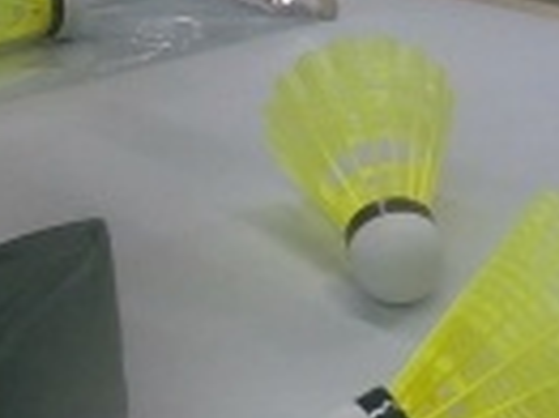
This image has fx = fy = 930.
Operator: Camera distance of pixel (518, 155)? Tell me briefly.
Robot: The camera's distance to pixel (518, 155) comes out to 35.6 centimetres.
Operator: Is pixel (215, 390) located more distant from the camera compared to pixel (381, 411)?
Robot: Yes
Operator: How far is pixel (181, 292) from me, looking through this camera? Tell me briefly.
Robot: Pixel (181, 292) is at a depth of 28.1 centimetres.
Operator: Please tell me the depth of pixel (228, 219) as seen from the camera. Tell me briefly.
Robot: Along the camera's viewing axis, pixel (228, 219) is 32.1 centimetres out.
Operator: I need the actual distance from pixel (518, 155) to pixel (228, 219), not the on-screen one. Tell me briefly.
Robot: The distance of pixel (518, 155) from pixel (228, 219) is about 11.8 centimetres.
Operator: Is pixel (544, 262) nearer than 30 centimetres to the camera or not?
Robot: Yes
Operator: Depth of pixel (407, 100) from the viewer? Tell me briefly.
Robot: From the lens, pixel (407, 100) is about 29.2 centimetres away.
Operator: So how far is pixel (544, 262) from pixel (181, 292)? Answer in a sentence.
Robot: The segment joining pixel (544, 262) and pixel (181, 292) has a length of 12.1 centimetres.
